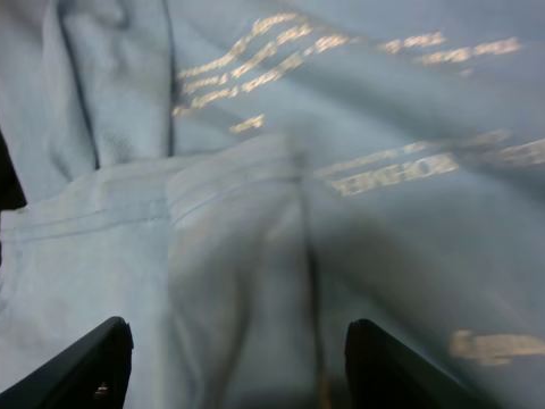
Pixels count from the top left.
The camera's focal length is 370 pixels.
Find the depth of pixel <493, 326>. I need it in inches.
It's 4.5 in away.
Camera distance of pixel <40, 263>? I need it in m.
0.156 m.
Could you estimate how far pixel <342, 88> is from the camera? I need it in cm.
It's roughly 14.6 cm from the lens.
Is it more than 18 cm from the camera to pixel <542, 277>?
no
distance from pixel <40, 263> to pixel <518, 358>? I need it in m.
The distance is about 0.180 m.
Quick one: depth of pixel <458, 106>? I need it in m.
Somewhere near 0.132 m.
